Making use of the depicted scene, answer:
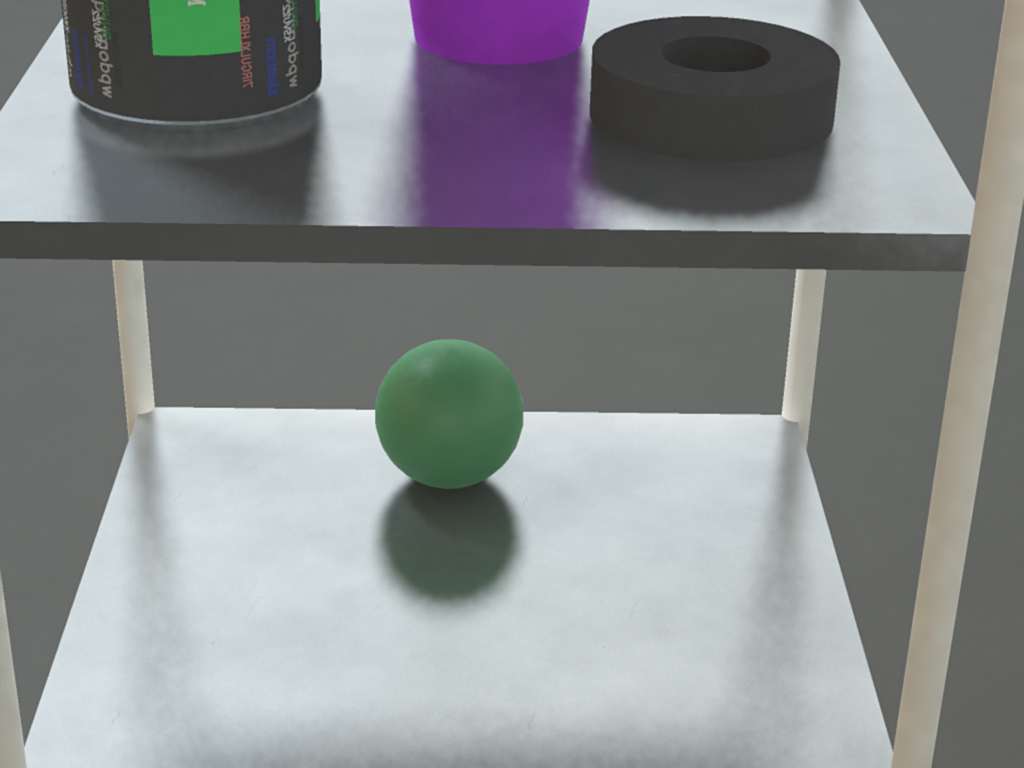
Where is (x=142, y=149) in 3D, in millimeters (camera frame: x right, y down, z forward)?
(-102, -65, 516)

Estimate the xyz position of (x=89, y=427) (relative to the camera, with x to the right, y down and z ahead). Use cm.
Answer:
(-25.9, 2.7, 114.4)

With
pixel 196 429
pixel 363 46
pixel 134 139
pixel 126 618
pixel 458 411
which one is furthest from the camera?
pixel 196 429

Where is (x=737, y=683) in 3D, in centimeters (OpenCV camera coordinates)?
(7.4, 9.9, 61.3)

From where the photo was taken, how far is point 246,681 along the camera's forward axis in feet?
2.00

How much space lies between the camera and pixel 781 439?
29.69 inches

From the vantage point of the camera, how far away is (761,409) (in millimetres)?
1179

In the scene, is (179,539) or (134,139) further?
(179,539)

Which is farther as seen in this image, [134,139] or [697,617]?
[697,617]

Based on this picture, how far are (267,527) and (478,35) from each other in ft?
0.69

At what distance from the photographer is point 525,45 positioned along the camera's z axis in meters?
0.58

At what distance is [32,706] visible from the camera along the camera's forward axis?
0.91 m

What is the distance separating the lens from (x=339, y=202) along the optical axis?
0.49 meters

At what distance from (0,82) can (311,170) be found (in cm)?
126.5

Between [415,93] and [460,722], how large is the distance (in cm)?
19.8

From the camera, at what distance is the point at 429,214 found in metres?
0.48

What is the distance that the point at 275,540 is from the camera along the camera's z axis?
683mm

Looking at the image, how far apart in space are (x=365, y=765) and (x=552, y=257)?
7.34 inches

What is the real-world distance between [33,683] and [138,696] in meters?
0.34

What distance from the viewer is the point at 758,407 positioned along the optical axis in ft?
3.88

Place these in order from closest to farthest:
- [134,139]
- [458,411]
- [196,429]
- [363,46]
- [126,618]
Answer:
1. [134,139]
2. [363,46]
3. [126,618]
4. [458,411]
5. [196,429]

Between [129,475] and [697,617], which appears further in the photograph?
[129,475]

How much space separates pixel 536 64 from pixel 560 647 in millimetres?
194
